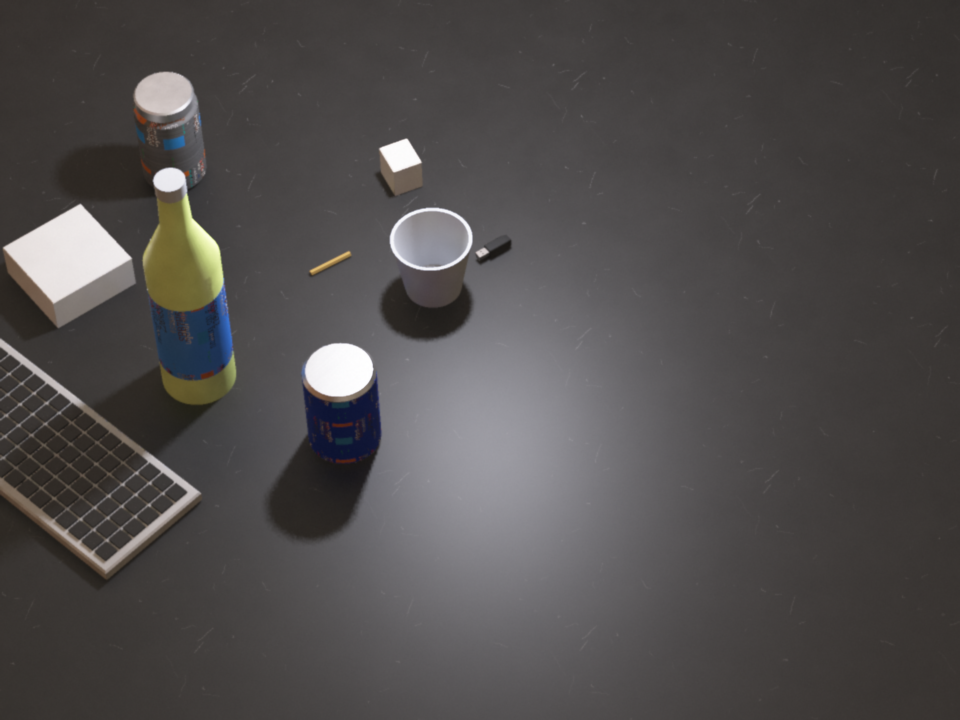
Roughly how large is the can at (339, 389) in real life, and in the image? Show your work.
Physical span ~ 12.5 cm
Edges: (336, 343), (346, 463)
Span in pixels = sqrt((346 - 336)**2 + (463 - 343)**2) = 120 px
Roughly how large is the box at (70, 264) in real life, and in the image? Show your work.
Physical span ~ 10.7 cm
Edges: (25, 291), (113, 240)
Span in pixels = sqrt((113 - 25)**2 + (291 - 240)**2) = 102 px
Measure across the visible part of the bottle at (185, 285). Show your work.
Physical span ~ 7.6 cm
Edges: (147, 291), (223, 280)
Span in pixels = sqrt((223 - 147)**2 + (291 - 280)**2) = 77 px
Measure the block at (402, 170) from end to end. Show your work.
Physical span ~ 5.3 cm
Edges: (393, 144), (409, 190)
Span in pixels = sqrt((409 - 393)**2 + (190 - 144)**2) = 49 px
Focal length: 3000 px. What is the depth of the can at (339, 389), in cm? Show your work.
Distance from the camera = focal length * physical span / span in pixels = 3000 * 12.5 / 120 = 312.5 cm
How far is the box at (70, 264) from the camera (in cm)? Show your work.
Distance from the camera = focal length * physical span / span in pixels = 3000 * 10.7 / 102 = 314.7 cm
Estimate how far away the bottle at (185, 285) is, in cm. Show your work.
Distance from the camera = focal length * physical span / span in pixels = 3000 * 7.6 / 77 = 296.1 cm
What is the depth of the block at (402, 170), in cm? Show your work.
Distance from the camera = focal length * physical span / span in pixels = 3000 * 5.3 / 49 = 324.5 cm
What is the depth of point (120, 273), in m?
3.144
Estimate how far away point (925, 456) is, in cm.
300.8
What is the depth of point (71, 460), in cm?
300.7
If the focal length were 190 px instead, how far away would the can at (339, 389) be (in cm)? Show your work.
Distance from the camera = focal length * physical span / span in pixels = 190 * 12.5 / 120 = 19.8 cm
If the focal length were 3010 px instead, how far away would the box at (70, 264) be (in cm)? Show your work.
Distance from the camera = focal length * physical span / span in pixels = 3010 * 10.7 / 102 = 315.8 cm
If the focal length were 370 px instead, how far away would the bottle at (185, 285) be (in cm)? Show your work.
Distance from the camera = focal length * physical span / span in pixels = 370 * 7.6 / 77 = 36.5 cm
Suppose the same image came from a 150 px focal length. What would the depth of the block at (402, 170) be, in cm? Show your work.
Distance from the camera = focal length * physical span / span in pixels = 150 * 5.3 / 49 = 16.2 cm
